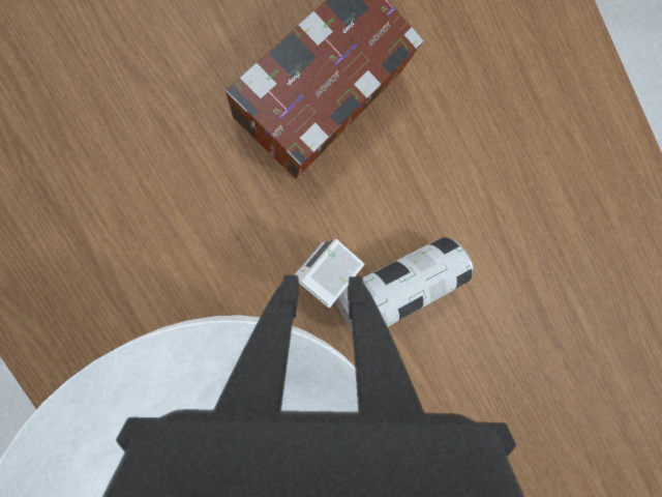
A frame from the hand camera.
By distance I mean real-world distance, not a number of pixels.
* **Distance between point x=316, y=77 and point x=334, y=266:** 7 inches
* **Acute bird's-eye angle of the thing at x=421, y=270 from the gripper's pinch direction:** 27 degrees
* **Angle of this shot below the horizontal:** 78 degrees
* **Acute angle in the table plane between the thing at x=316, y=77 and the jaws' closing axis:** 49 degrees
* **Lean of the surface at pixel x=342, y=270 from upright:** 90 degrees
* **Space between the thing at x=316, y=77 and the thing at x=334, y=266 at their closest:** 3 inches
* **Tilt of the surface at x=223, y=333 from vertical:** 39 degrees
